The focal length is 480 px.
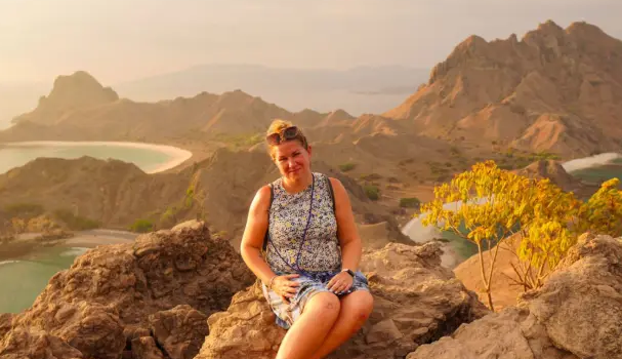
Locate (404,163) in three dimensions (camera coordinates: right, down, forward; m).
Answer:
(13.87, -2.37, 70.96)

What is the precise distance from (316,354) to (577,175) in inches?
2758

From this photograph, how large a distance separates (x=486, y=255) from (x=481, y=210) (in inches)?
554

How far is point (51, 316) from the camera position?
20.4ft

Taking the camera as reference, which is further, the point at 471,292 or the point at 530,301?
the point at 471,292

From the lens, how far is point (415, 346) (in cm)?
408

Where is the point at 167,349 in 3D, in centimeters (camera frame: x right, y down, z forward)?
(-159, 188, 538)

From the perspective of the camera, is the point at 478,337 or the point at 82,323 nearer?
the point at 478,337

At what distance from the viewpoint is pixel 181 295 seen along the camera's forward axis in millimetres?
7330

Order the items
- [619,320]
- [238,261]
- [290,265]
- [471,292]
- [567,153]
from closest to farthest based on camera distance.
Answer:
[619,320], [290,265], [471,292], [238,261], [567,153]

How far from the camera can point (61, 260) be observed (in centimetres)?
2610

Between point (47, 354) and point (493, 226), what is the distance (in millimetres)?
9067

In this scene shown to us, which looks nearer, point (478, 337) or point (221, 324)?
point (478, 337)

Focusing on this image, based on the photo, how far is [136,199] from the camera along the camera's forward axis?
40.6 m

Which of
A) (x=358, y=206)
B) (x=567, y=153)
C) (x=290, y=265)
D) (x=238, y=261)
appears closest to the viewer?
(x=290, y=265)

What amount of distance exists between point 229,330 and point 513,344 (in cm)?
226

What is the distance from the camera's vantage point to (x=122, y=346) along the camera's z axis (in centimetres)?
558

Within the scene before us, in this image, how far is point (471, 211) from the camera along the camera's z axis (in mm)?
10826

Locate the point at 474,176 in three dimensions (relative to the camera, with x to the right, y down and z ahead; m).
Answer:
(3.82, -0.06, 11.10)

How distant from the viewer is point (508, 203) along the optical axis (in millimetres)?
10778

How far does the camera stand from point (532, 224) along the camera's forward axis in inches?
426

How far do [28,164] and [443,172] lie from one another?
48008mm

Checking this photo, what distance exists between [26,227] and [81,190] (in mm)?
8073
